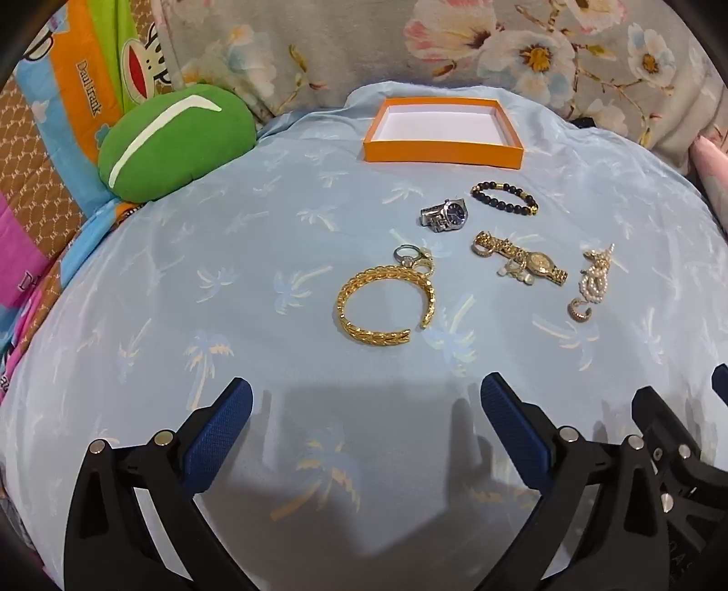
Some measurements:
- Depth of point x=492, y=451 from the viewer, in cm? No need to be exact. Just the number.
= 10
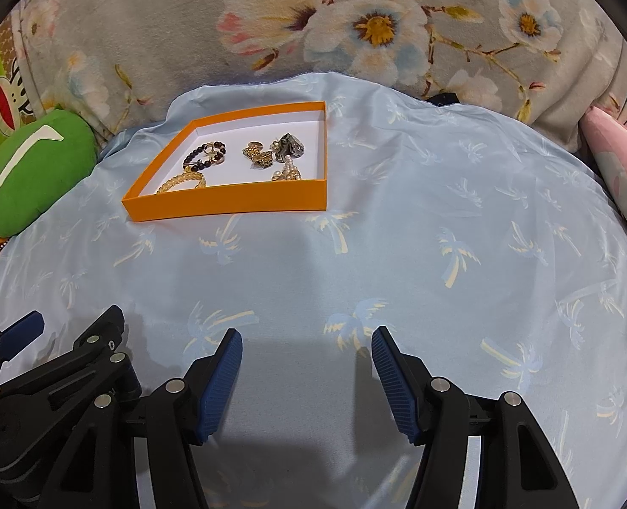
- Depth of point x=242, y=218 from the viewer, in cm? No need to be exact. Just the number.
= 22
